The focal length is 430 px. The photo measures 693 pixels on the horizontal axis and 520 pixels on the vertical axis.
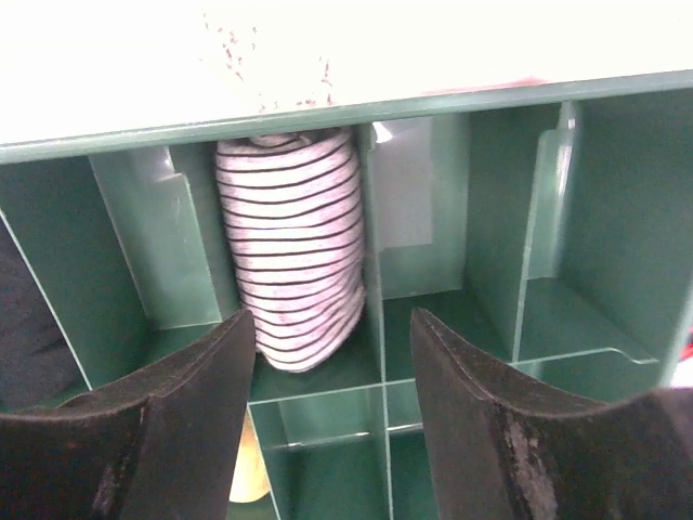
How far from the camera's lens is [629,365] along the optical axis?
0.199m

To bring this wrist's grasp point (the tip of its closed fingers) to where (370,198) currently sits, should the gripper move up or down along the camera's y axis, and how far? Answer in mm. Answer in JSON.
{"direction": "up", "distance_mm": 42}

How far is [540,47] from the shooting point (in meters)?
0.193

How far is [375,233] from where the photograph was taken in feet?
0.517

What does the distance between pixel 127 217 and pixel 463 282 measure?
0.593ft

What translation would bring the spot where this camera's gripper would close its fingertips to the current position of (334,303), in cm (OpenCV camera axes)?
(0.0, -0.2, 2.9)

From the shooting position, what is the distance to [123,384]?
84 mm

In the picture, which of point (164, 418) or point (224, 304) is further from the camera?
point (224, 304)

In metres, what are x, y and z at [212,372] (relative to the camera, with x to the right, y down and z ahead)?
(-0.032, 0.026, 0.100)

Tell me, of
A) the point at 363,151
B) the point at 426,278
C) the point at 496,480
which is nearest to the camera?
the point at 496,480

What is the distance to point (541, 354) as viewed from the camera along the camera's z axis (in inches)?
7.64

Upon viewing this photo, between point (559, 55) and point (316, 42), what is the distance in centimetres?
11.3

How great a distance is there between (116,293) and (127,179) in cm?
5.4

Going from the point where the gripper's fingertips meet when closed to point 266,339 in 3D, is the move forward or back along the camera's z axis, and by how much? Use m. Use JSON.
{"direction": "forward", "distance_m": 0.035}

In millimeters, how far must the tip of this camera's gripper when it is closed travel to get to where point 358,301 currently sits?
43

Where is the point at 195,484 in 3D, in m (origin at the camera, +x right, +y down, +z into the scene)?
(-0.032, 0.047, 0.089)

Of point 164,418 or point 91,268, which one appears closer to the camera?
point 164,418

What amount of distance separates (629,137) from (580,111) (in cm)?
3.1

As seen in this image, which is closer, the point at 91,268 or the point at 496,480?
the point at 496,480

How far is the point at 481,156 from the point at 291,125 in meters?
0.112

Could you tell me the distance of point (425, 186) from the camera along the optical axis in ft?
0.712

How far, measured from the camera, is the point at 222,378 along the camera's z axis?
0.353ft

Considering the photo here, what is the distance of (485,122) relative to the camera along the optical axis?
0.188m

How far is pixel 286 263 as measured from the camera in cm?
16.5

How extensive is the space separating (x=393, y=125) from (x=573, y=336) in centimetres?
13.2

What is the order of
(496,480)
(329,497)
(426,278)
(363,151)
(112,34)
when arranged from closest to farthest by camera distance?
(496,480) → (363,151) → (112,34) → (426,278) → (329,497)

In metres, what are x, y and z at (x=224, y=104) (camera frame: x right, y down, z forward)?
(-0.056, -0.071, 0.190)
